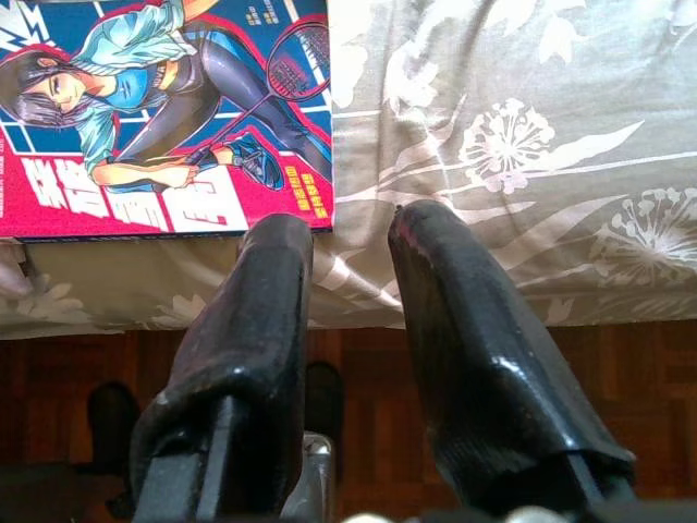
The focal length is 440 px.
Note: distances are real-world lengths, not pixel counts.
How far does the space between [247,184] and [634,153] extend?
25.3cm

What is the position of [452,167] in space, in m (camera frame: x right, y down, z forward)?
(0.071, -0.059, 0.288)

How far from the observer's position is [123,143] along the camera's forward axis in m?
0.28

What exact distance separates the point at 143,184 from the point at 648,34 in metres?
0.34

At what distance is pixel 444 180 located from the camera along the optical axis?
0.946 feet

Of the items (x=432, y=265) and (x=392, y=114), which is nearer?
(x=432, y=265)

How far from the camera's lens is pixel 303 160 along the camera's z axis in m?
0.27

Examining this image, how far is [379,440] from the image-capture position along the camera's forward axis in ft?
2.35

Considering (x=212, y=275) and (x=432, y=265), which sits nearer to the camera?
(x=432, y=265)

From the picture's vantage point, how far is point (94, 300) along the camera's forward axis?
32.5cm

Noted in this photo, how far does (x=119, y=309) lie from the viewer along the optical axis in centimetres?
33.0

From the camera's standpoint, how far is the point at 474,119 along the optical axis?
0.29 meters

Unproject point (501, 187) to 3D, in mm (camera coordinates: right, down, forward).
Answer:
(104, -46, 290)

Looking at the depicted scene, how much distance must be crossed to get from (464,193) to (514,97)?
0.234 feet

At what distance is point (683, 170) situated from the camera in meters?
0.29

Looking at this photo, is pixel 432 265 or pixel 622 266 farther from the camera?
pixel 622 266

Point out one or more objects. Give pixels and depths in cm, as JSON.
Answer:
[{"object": "comic book", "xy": [163, 108], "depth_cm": 27.6}]

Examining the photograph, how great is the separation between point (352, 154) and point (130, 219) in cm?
14.5
